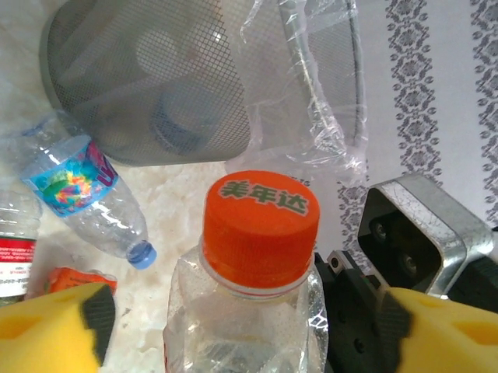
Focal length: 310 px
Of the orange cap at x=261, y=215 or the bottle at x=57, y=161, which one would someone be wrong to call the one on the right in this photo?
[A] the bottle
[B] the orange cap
[A] the bottle
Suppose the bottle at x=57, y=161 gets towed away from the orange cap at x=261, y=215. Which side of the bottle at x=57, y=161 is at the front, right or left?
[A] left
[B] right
[A] left
